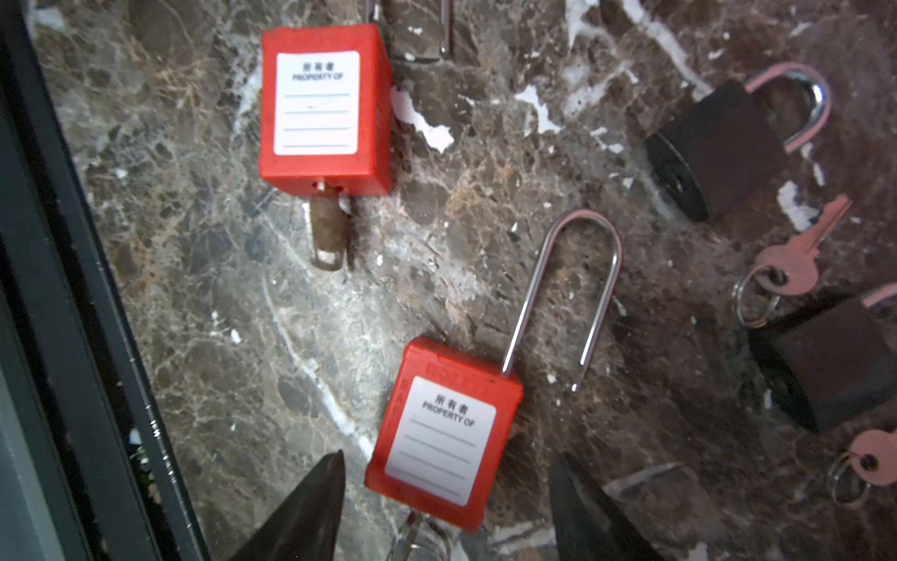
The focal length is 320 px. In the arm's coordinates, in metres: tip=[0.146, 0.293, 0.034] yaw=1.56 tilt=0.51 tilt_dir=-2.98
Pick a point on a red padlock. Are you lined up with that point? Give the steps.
Red padlock: pixel (442, 437)
Going straight down, the gripper lands at: (442, 464)
Gap right in the picture ≈ 0.000 m
Gap up in the picture ≈ 0.008 m
Picture right, in the arm's axes = (cos(yaw), sin(yaw)) = (cos(1.56), sin(1.56)) = (0.011, 1.000)
Picture up, in the arm's axes = (-sin(yaw), cos(yaw)) = (-1.000, 0.011)
Move = gap right × picture right + gap up × picture up = 0.000 × (0.011, 1.000) + 0.008 × (-1.000, 0.011) = (-0.008, 0.000) m
Target = tip + move = (0.146, 0.293) + (-0.008, 0.000) = (0.138, 0.293) m
Length of the move = √((-0.008)² + 0.000²) = 0.008 m
Lined up (within 0.02 m)? 0.008 < 0.02, so yes
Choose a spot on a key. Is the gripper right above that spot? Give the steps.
Key: pixel (413, 533)
Going straight down, the gripper lands at: (442, 464)
Gap right in the picture ≈ -0.013 m
Gap up in the picture ≈ -0.035 m
Picture right, in the arm's axes = (cos(yaw), sin(yaw)) = (cos(1.56), sin(1.56)) = (0.011, 1.000)
Picture up, in the arm's axes = (-sin(yaw), cos(yaw)) = (-1.000, 0.011)
Move = gap right × picture right + gap up × picture up = -0.013 × (0.011, 1.000) + (-0.035) × (-1.000, 0.011) = (0.035, -0.013) m
Target = tip + move = (0.146, 0.293) + (0.035, -0.013) = (0.181, 0.280) m
Length of the move = √(0.035² + (-0.013)²) = 0.037 m
Lined up (within 0.02 m)? 0.037 ≥ 0.02, so no
